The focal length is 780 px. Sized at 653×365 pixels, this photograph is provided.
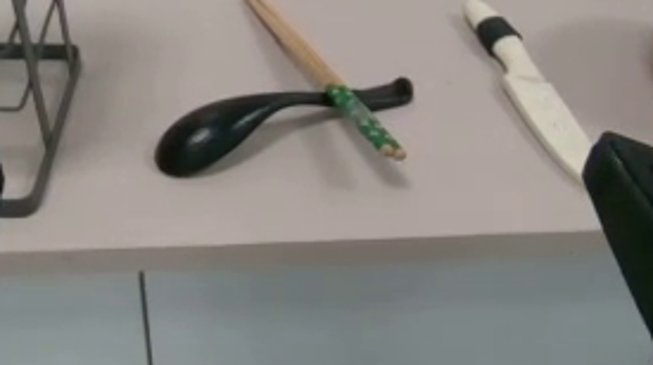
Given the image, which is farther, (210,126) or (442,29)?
(442,29)

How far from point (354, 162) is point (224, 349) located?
0.134 meters

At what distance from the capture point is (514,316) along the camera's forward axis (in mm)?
468

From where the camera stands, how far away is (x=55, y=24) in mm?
525

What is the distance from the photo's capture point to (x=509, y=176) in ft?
1.439

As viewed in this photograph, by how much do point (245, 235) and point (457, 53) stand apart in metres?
0.231

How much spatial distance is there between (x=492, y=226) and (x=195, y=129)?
0.163 m

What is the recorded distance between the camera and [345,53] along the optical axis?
20.78 inches

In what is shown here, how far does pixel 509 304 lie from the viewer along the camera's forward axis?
45.8cm

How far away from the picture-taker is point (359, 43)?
53.8cm

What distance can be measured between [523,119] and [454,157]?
62 mm

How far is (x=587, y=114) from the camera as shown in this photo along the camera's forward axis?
0.494 metres

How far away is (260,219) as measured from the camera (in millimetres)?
393

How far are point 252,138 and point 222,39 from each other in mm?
117

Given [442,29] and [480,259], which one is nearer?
[480,259]

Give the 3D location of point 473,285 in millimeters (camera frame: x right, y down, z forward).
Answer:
(80, 58, 440)

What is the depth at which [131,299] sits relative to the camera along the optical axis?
40.7 centimetres

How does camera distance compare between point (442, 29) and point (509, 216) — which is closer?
point (509, 216)

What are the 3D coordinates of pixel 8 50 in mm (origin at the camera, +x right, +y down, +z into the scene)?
(-197, -82, 463)

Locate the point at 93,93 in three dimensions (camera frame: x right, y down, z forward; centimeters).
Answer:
(-14.4, -5.5, 46.7)

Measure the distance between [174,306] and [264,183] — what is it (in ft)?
0.275
